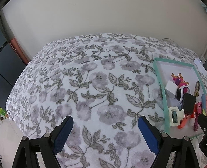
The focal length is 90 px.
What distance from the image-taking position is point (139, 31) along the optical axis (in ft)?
1.51

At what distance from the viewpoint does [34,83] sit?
1.214ft

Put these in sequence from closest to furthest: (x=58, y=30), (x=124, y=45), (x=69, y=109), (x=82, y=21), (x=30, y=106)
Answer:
1. (x=69, y=109)
2. (x=30, y=106)
3. (x=124, y=45)
4. (x=82, y=21)
5. (x=58, y=30)

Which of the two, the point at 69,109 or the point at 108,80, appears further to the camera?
the point at 108,80

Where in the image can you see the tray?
[163,97]

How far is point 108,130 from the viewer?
20.4 cm

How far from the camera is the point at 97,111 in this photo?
0.24 metres

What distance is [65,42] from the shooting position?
22.11 inches

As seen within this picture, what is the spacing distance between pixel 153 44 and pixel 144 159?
1.657 feet

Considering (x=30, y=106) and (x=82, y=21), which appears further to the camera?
(x=82, y=21)

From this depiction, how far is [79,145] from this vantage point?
0.19 m

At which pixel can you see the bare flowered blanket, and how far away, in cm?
(91, 80), 30.9 cm

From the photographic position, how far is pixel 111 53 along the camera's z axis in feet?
1.23

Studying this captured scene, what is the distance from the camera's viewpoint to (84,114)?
240 mm

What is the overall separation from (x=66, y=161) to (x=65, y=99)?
201 mm

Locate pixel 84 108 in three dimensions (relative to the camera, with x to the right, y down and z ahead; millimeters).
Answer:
(-57, 70, 252)

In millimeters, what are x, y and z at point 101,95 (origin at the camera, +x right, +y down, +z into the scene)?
(-4, 35, 266)

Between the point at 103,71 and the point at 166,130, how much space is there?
0.28 metres

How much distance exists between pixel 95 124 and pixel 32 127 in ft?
0.84
